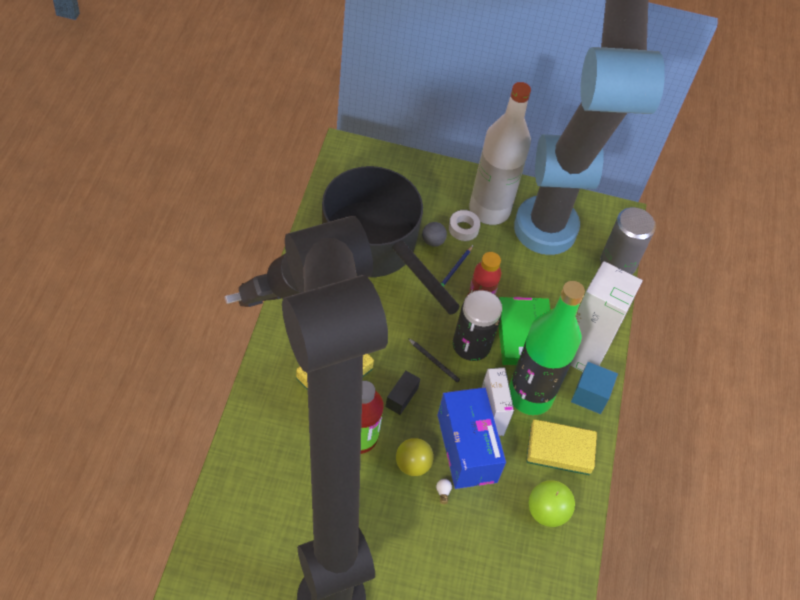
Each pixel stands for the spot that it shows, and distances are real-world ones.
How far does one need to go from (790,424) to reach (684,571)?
0.531 metres

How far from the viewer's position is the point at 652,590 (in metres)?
2.473

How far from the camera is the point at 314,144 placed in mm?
3135

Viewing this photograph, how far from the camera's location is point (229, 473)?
1588 millimetres

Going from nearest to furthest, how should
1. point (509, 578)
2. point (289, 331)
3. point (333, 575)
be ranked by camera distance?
point (289, 331) → point (333, 575) → point (509, 578)

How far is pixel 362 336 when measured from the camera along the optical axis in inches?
38.16

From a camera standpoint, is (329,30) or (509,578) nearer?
(509,578)

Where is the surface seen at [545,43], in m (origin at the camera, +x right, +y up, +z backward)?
(0.256, 0.452, -1.869)

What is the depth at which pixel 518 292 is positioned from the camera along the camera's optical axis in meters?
1.824

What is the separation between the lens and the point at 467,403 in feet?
5.278

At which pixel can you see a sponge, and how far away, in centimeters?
[561, 447], 163.7 centimeters

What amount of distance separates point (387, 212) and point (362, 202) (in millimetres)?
49

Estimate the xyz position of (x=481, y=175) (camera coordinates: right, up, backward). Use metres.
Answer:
(0.140, 0.214, -1.821)

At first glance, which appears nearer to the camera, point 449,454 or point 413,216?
point 449,454

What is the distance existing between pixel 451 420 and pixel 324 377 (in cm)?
60.4

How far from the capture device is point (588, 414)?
5.590 feet

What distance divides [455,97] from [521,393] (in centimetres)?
65.2

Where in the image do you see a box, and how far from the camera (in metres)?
(471, 438), 1.577 metres

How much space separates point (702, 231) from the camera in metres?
3.093
